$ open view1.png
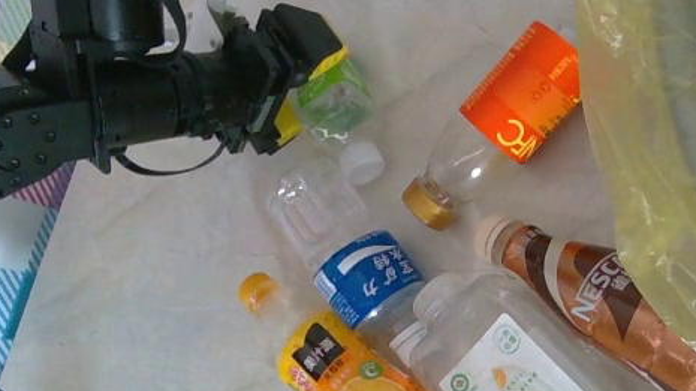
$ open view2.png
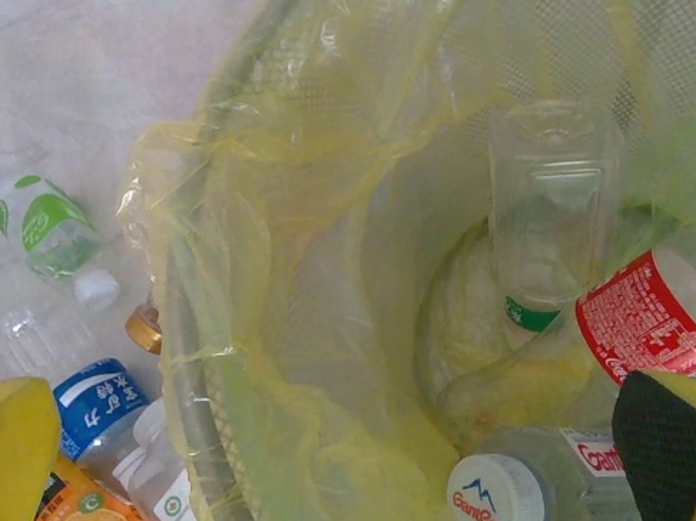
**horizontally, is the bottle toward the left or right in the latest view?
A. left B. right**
A

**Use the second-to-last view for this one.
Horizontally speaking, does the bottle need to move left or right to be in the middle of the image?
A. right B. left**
B

